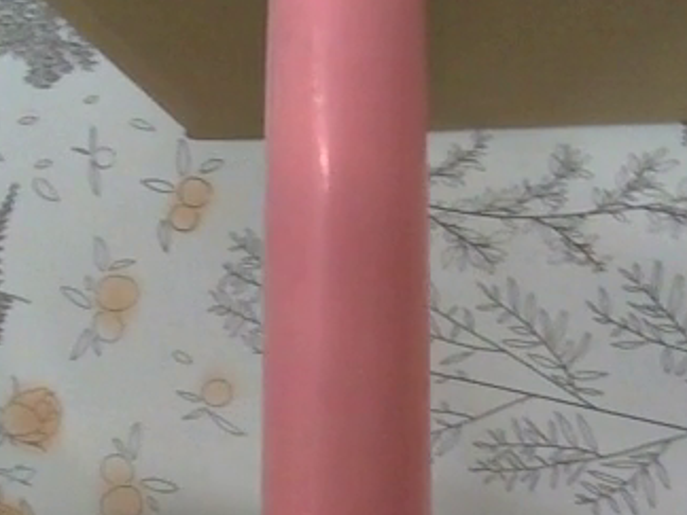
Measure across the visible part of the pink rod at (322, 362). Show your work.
Physical span ≈ 1.3 cm
Edges: (263, 362), (429, 362)
Span in pixels = 429 - 263 = 166 px
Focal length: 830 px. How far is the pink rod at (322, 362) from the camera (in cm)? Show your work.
Distance from the camera = focal length × physical span / span in pixels = 830 × 1.3 / 166 = 6.5 cm
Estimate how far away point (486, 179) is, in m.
0.224
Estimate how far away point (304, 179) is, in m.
0.064
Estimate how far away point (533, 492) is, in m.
0.213
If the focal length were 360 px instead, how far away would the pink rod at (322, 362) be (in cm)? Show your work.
Distance from the camera = focal length × physical span / span in pixels = 360 × 1.3 / 166 = 2.8 cm
